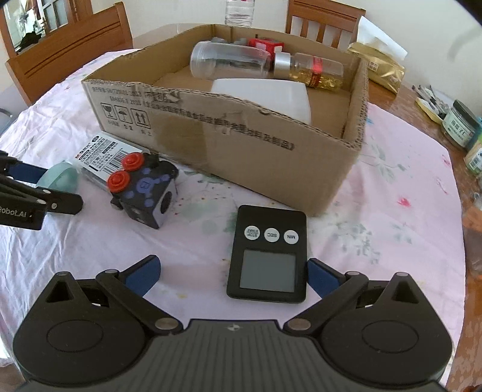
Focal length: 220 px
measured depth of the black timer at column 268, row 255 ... 0.145 m
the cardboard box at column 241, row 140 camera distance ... 0.136 m
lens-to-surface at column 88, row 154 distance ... 0.192 m
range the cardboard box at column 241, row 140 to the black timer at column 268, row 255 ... 0.076 m
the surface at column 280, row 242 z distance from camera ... 0.149 m
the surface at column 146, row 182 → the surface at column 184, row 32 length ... 0.245 m
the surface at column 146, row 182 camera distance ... 0.151 m
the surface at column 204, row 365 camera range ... 0.041 m
